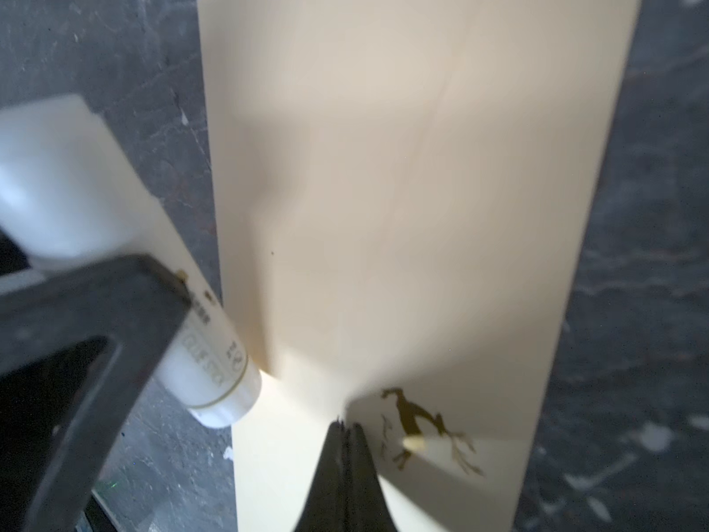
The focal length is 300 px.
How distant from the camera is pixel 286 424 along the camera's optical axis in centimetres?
11.4

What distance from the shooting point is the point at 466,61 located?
61 millimetres

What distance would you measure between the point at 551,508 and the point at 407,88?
0.097m

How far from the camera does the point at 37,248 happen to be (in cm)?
5.2

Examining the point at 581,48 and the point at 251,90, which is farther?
the point at 251,90

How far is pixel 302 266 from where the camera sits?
0.094 meters

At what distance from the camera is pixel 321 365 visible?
9.8 centimetres

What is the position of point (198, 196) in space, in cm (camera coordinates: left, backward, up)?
(6.2, -11.6, 2.6)

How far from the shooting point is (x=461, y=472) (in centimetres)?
7.9

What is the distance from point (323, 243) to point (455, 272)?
1.51 inches

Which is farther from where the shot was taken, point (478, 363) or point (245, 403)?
point (245, 403)

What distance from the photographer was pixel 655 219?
52 mm

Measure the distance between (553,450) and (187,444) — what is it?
17.9 cm

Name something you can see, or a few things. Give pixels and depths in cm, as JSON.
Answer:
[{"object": "gold deer", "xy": [409, 417], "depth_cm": 8.4}]

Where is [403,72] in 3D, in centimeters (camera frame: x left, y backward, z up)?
(-1.1, -6.8, 4.1)

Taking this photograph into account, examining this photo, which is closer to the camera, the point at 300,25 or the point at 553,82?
the point at 553,82

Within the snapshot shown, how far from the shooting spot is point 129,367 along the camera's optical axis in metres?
0.063

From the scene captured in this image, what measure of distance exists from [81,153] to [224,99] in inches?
2.30
